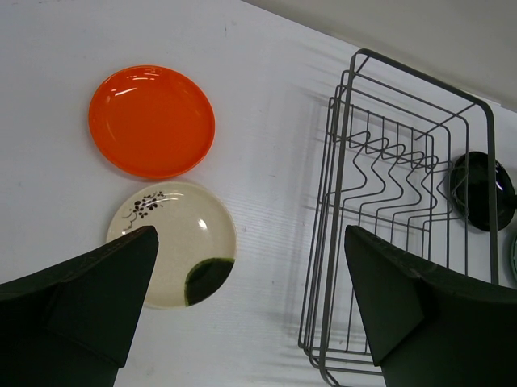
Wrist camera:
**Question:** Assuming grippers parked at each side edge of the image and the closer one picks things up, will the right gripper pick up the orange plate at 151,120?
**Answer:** no

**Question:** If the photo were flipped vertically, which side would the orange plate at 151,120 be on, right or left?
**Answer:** left

